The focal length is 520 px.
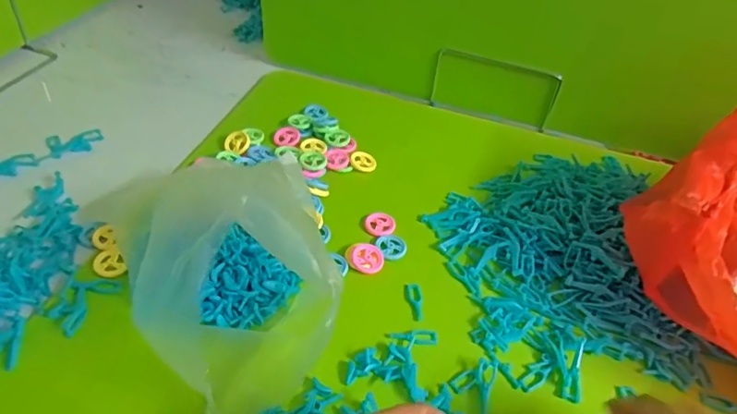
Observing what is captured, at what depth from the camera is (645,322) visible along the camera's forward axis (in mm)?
440

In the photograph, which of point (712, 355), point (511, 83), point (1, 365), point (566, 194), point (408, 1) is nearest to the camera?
point (1, 365)

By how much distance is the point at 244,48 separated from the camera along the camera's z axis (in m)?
0.72

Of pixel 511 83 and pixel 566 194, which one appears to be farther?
pixel 511 83

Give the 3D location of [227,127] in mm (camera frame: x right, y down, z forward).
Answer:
(-158, -89, 585)

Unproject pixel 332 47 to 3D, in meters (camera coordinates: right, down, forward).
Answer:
(-0.048, -0.217, 0.711)

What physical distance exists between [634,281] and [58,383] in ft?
1.55

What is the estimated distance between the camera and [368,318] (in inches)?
17.06

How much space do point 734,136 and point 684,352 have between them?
0.591 feet

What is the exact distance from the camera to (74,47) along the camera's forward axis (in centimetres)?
66.3

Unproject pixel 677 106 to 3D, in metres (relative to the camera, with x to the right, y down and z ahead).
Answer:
(0.429, -0.139, 0.725)

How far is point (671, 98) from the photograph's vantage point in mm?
725

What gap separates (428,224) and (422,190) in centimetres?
5.3

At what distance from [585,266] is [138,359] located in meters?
0.39

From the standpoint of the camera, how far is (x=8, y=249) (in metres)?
0.44

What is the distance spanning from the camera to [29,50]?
64.0 cm

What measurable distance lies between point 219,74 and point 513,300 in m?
0.46

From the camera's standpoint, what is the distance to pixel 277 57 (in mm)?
692

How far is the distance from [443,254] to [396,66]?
14.69 inches

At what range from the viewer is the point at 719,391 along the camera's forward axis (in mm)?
410

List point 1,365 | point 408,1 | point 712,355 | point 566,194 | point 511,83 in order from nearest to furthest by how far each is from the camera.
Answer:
point 1,365, point 712,355, point 566,194, point 511,83, point 408,1

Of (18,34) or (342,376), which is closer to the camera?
(342,376)

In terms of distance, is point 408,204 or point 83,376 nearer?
point 83,376
